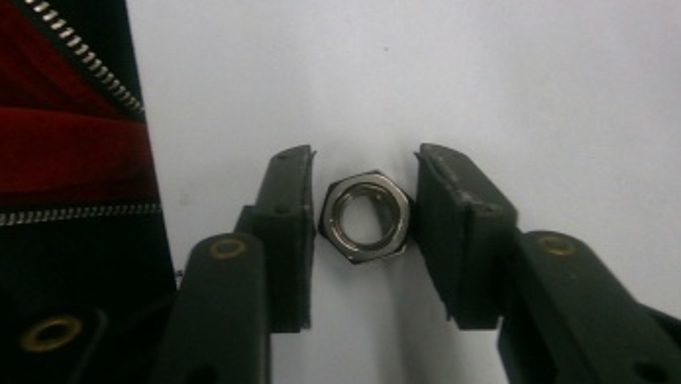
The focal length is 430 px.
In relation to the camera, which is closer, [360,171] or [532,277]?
[532,277]

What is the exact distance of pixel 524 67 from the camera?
11.2cm

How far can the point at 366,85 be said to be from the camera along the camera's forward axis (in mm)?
114

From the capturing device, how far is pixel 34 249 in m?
0.127

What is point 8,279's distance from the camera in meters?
0.123

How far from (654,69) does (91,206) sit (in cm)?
16.6

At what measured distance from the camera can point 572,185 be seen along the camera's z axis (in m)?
0.107

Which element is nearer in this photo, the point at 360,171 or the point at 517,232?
the point at 517,232

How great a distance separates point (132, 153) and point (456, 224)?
0.359ft

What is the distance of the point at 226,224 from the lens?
0.112m

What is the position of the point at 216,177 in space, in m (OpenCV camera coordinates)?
(-0.033, -0.004, 0.114)

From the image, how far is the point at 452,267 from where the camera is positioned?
0.078 m

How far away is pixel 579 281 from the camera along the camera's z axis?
63 millimetres

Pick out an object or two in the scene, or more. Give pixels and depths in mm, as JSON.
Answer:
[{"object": "silver hex nut", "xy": [369, 216], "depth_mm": 104}]

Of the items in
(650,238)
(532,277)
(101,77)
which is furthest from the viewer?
(101,77)

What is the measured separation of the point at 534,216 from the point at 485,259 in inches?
1.58

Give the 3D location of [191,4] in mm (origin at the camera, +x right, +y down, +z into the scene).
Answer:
(-43, -54, 122)

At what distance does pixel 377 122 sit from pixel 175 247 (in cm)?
6.3
